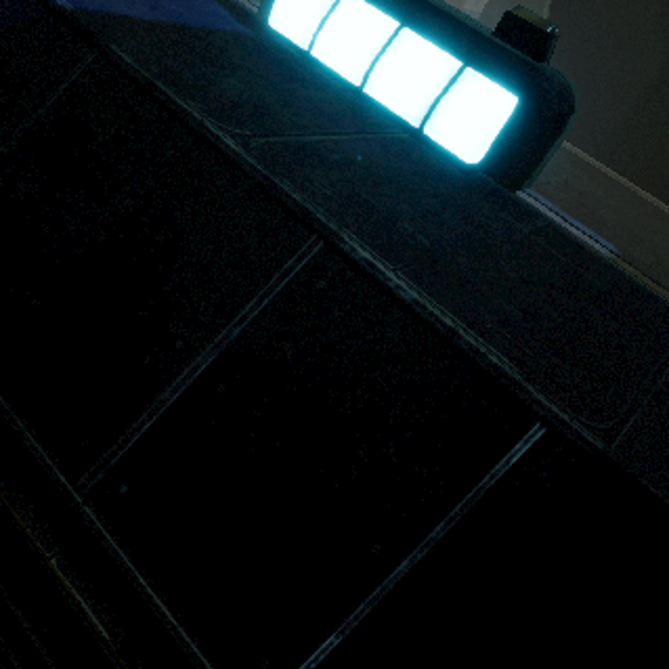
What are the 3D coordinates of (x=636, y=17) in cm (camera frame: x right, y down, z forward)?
(557, -597, 1362)

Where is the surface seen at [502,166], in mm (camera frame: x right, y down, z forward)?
(560, -579, 2430)

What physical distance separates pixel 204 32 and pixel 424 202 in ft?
3.61

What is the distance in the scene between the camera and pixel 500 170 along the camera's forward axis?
8.00 feet

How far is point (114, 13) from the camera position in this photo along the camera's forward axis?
2169mm

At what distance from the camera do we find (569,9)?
14172 mm

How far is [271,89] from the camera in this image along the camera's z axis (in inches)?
90.3

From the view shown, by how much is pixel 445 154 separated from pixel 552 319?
94cm

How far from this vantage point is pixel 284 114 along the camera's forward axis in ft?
7.06

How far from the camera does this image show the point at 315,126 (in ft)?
7.19

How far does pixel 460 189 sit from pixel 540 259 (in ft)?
1.25

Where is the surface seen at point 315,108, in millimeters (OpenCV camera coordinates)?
(-82, -783, 2349)

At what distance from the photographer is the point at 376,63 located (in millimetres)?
2526

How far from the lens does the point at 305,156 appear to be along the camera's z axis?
6.39ft

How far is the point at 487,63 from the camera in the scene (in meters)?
2.38

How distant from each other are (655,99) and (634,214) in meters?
2.75

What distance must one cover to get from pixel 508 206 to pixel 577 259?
0.98 feet
